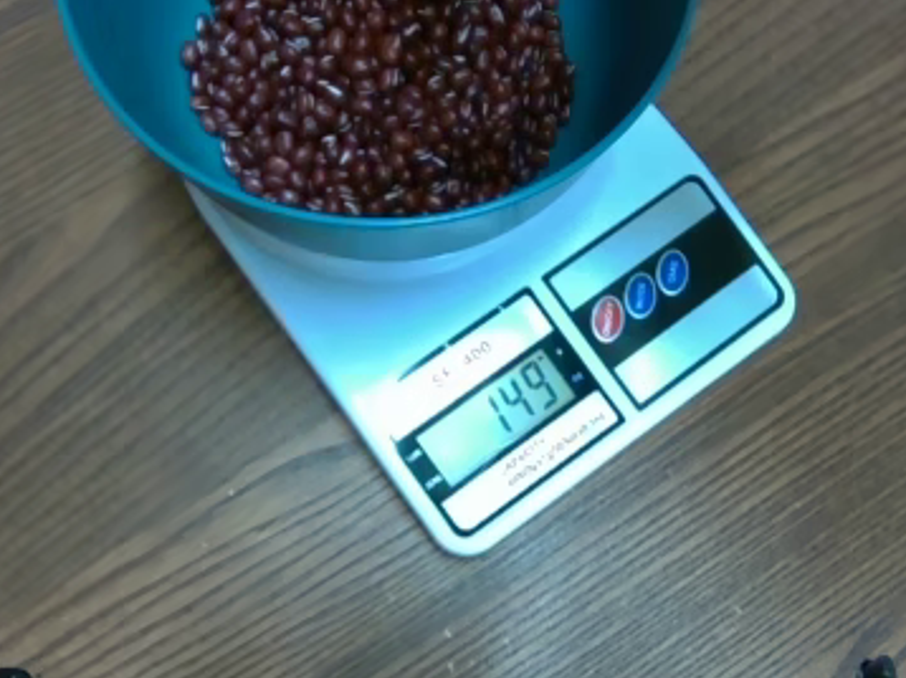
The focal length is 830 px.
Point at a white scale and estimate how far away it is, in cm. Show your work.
Position in the image: (507, 352)
Edge pixels: (325, 381), (671, 129)
Span in pixels = √((671 - 325)² + (381 - 129)²) = 428 px
True span ≈ 14.9 cm
Depth = focal length · true span / span in pixels = 830 · 14.9 / 428 = 28.9 cm
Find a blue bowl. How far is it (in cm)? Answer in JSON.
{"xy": [130, 8], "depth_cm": 23.4}
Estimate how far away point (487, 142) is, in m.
0.256
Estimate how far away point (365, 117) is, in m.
0.246
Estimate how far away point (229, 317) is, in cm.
29.4
